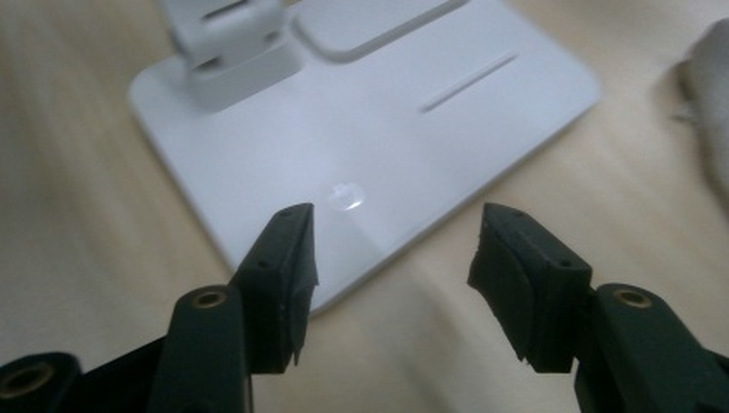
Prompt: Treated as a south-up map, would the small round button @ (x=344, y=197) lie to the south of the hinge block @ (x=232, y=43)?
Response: no

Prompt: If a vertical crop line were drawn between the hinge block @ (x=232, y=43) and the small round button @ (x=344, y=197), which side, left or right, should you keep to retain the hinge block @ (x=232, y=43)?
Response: left

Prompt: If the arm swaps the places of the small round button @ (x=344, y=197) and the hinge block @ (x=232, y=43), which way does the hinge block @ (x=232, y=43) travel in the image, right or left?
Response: right

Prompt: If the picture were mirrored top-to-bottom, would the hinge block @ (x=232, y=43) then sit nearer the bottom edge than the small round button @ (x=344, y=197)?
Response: yes

